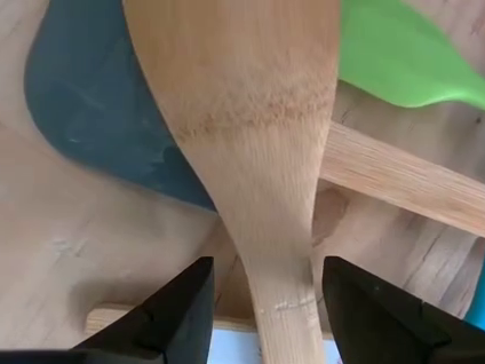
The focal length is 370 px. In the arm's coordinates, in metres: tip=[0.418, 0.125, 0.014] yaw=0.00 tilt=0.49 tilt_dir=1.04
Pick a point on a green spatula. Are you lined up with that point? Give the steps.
Green spatula: at (400, 62)
Going straight down, the gripper lands at: (275, 271)
Gap right in the picture ≈ 0.050 m
Gap up in the picture ≈ 0.072 m
Picture right, in the arm's axes = (cos(yaw), sin(yaw)) = (cos(0.00), sin(0.00)) = (1.000, 0.000)
Picture up, in the arm's axes = (-sin(yaw), cos(yaw)) = (0.000, 1.000)
Move = gap right · picture right + gap up · picture up = 0.050 · (1.000, 0.000) + 0.072 · (0.000, 1.000) = (0.050, 0.072) m
Target = tip + move = (0.418, 0.125) + (0.050, 0.072) = (0.468, 0.197) m
Distance to move = √(0.050² + 0.072²) = 0.088 m
Lined up (within 0.02 m)? 0.088 ≥ 0.02, so no
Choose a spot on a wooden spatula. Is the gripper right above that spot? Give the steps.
Wooden spatula: at (238, 56)
Going straight down, the gripper lands at: (275, 271)
Gap right in the picture ≈ -0.014 m
Gap up in the picture ≈ 0.059 m
Picture right, in the arm's axes = (cos(yaw), sin(yaw)) = (cos(0.00), sin(0.00)) = (1.000, 0.000)
Picture up, in the arm's axes = (-sin(yaw), cos(yaw)) = (0.000, 1.000)
Move = gap right · picture right + gap up · picture up = -0.014 · (1.000, 0.000) + 0.059 · (0.000, 1.000) = (-0.014, 0.059) m
Target = tip + move = (0.418, 0.125) + (-0.014, 0.059) = (0.404, 0.184) m
Distance to move = √((-0.014)² + 0.059²) = 0.061 m
Lined up (within 0.02 m)? 0.061 ≥ 0.02, so no
